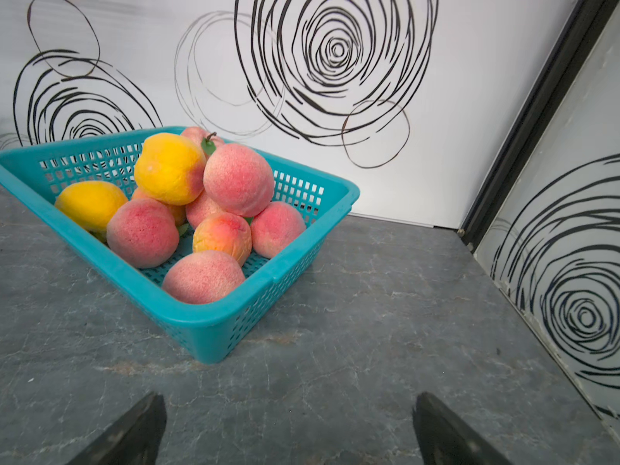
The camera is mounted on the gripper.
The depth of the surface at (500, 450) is 22 cm.
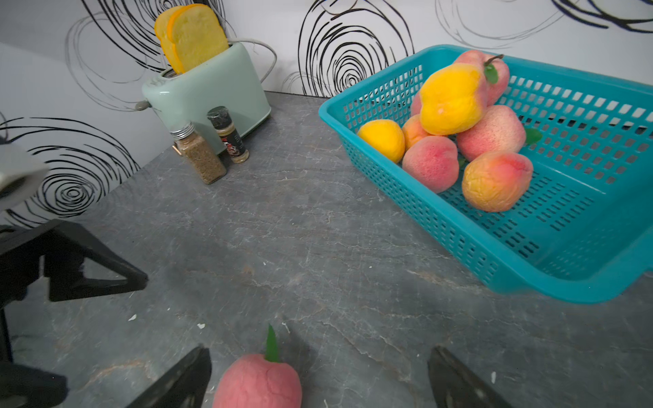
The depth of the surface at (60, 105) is 50 cm.
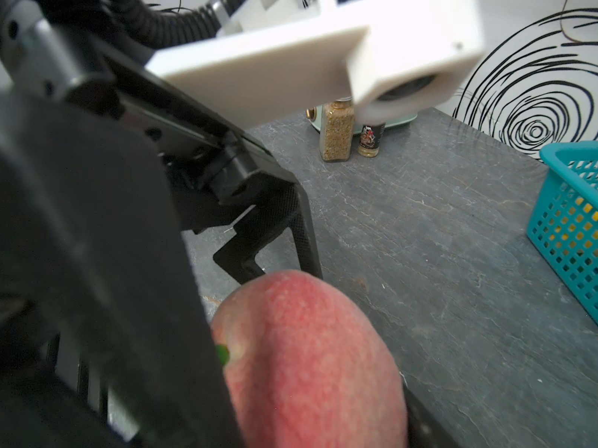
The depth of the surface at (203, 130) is 8 cm.
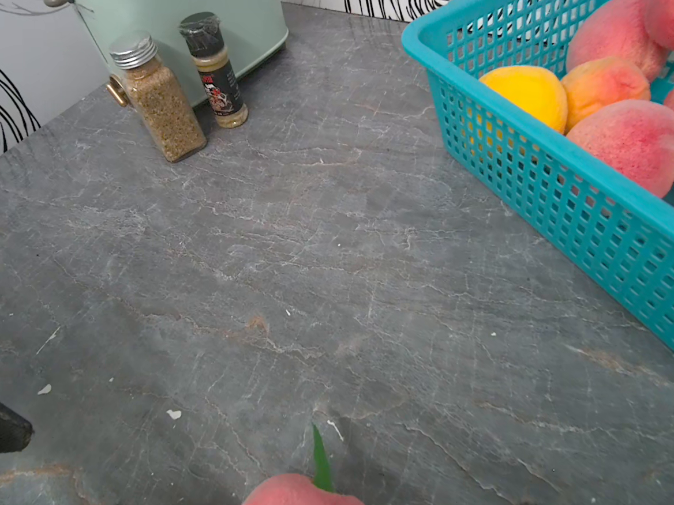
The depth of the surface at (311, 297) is 31 cm.
